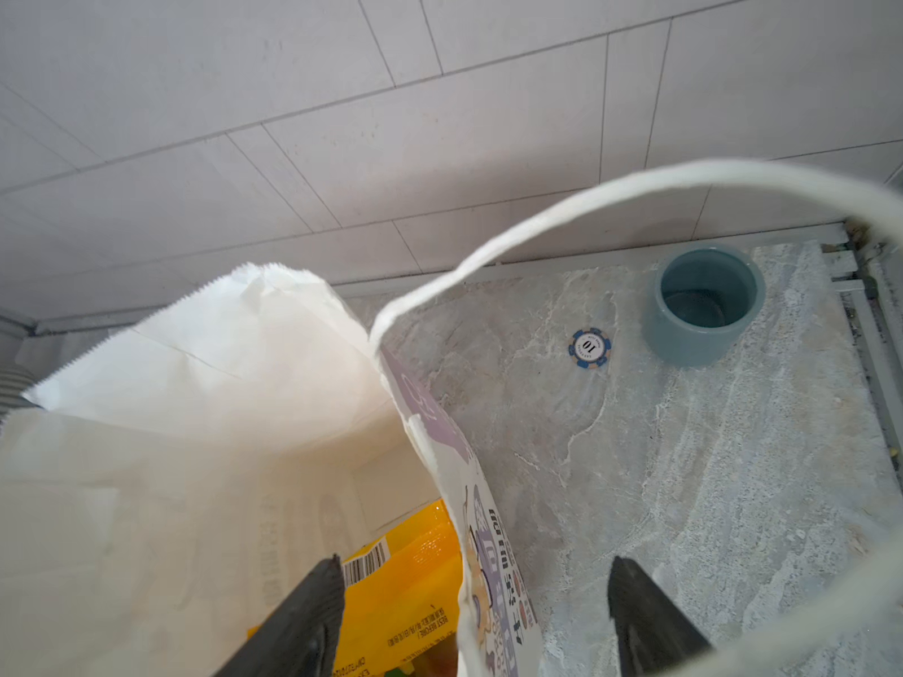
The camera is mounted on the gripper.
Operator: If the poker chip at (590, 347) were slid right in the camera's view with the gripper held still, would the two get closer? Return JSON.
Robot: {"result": "no"}
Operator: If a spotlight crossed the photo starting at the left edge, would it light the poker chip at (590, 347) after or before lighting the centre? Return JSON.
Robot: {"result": "after"}
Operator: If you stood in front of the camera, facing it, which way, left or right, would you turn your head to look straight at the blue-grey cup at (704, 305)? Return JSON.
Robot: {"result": "left"}
